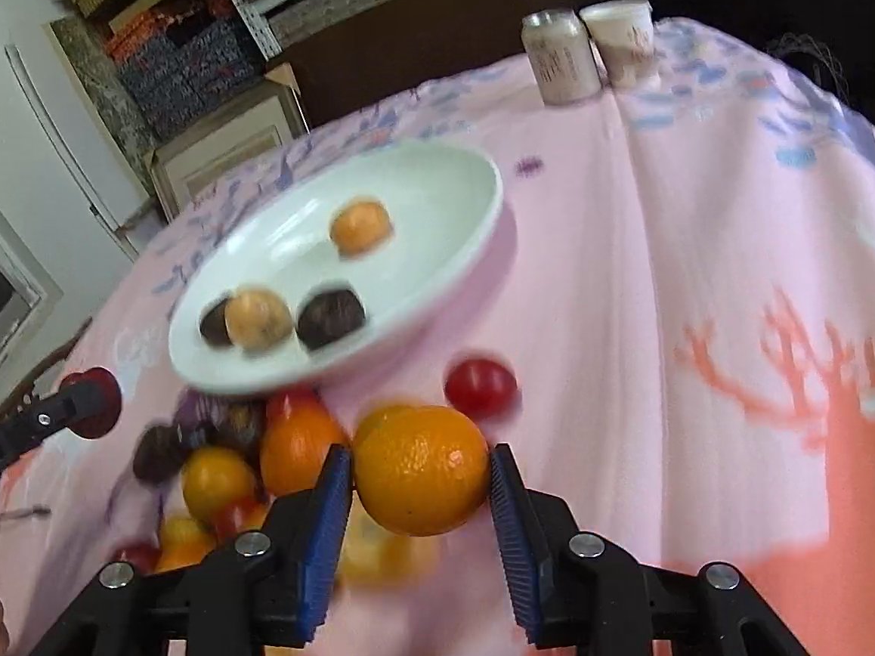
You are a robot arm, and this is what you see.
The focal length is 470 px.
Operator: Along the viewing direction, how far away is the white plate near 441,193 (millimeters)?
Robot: 331 mm
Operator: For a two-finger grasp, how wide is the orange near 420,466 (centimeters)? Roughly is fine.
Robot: 3 cm
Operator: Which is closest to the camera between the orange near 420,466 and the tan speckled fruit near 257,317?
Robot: the orange
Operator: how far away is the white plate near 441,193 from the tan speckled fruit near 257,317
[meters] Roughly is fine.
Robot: 0.16 m
